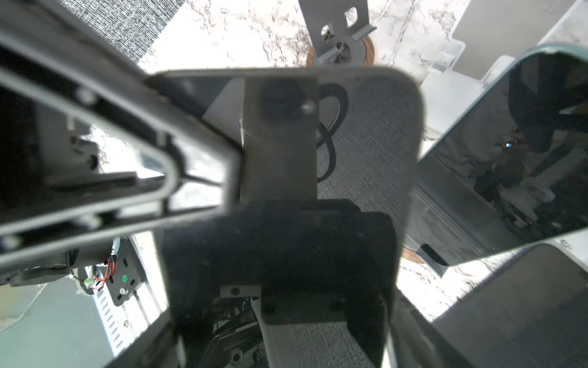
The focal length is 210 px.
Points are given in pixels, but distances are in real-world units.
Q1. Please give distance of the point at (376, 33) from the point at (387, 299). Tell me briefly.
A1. I get 33.1 centimetres.

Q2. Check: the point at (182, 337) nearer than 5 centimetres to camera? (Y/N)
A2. N

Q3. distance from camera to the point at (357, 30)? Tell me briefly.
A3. Estimated at 24.2 centimetres.

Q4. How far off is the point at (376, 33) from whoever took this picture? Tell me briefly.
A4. Estimated at 29.3 centimetres.

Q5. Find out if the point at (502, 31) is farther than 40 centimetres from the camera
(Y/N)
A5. N

